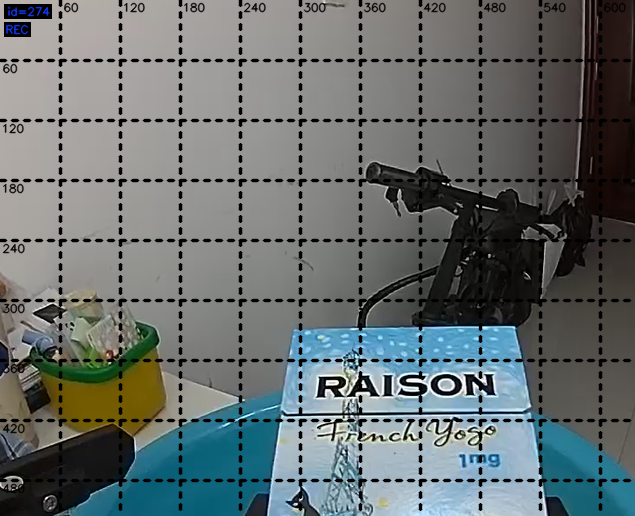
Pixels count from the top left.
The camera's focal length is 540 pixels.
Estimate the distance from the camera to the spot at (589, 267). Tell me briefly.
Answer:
Approximately 2.82 m.
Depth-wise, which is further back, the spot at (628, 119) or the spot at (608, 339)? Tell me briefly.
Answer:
The spot at (628, 119) is the more distant one.
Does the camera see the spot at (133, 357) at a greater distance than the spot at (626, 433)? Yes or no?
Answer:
no
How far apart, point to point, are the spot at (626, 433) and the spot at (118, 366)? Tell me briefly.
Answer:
Just about 1.62 m.
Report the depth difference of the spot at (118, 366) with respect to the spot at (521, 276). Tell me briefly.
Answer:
Looks like -1.53 m.
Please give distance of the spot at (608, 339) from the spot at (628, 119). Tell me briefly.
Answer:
2.12 m or so.
